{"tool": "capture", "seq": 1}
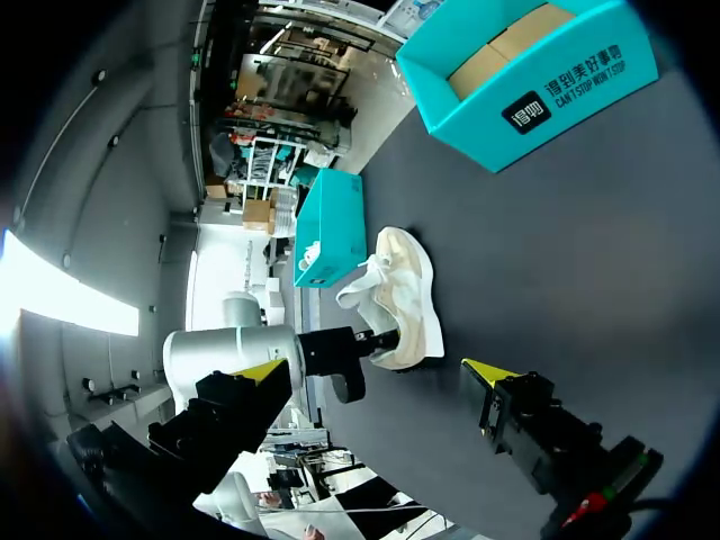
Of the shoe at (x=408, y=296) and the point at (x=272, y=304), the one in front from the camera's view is the shoe at (x=408, y=296).
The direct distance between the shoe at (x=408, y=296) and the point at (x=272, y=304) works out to 199 cm.
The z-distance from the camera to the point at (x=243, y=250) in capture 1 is 453 cm.
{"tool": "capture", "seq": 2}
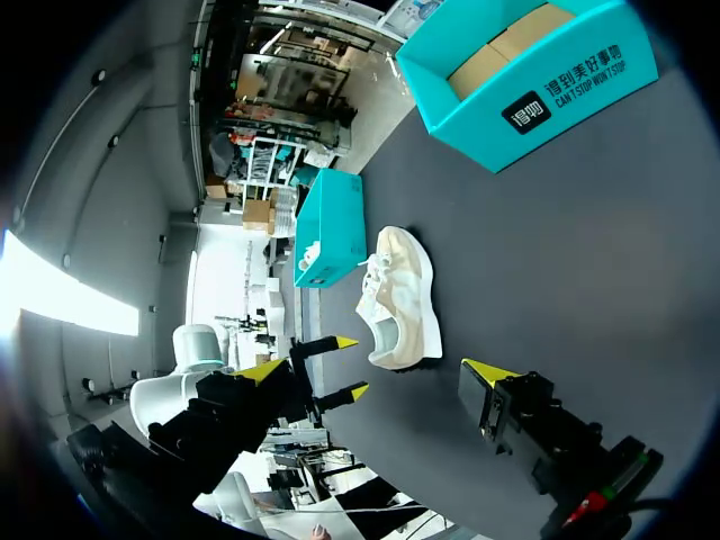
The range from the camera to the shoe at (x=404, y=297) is 40 cm.
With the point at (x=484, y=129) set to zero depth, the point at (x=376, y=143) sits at 221 cm.
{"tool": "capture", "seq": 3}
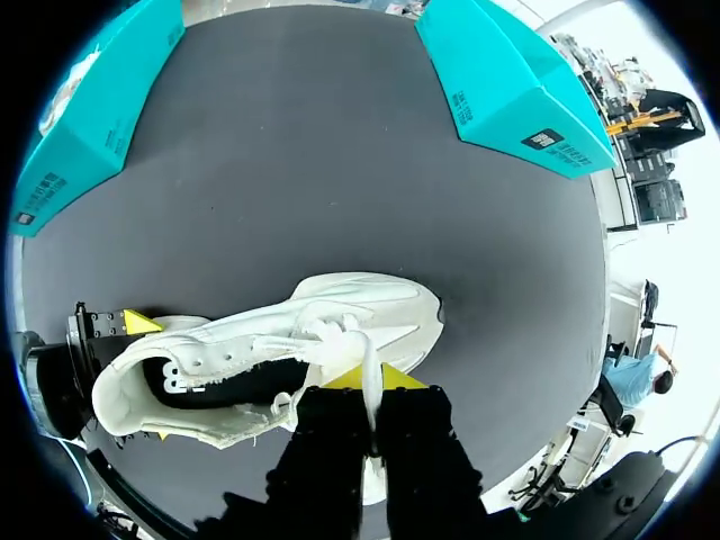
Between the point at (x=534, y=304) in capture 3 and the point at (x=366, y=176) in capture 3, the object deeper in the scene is the point at (x=534, y=304) in capture 3.
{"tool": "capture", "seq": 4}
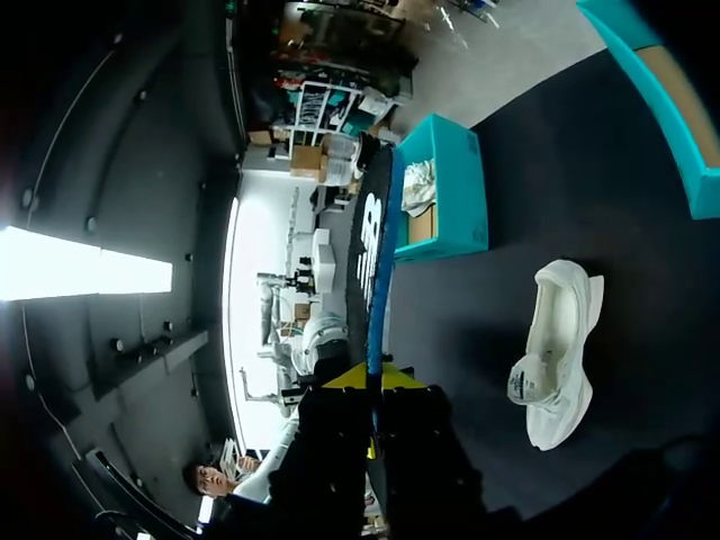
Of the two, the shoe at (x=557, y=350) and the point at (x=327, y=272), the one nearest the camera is the shoe at (x=557, y=350).
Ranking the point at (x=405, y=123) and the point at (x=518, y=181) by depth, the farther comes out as the point at (x=405, y=123).
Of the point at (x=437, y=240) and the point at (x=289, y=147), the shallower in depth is the point at (x=437, y=240).
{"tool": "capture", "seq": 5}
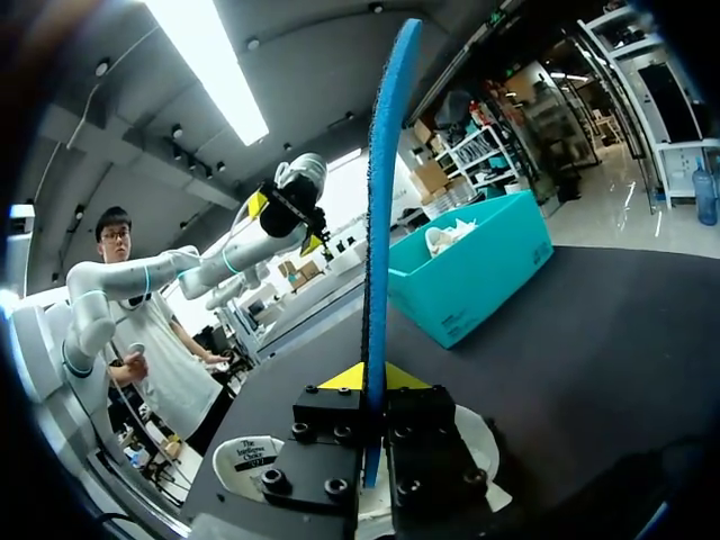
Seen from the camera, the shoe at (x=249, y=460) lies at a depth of 11 cm.
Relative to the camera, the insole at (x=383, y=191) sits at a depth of 7 cm.
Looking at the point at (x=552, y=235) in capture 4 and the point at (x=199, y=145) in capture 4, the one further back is the point at (x=199, y=145) in capture 4.
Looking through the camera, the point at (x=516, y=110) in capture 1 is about 19 cm away.
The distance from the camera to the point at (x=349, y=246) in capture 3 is 21 cm.
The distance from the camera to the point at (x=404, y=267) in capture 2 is 42 cm.
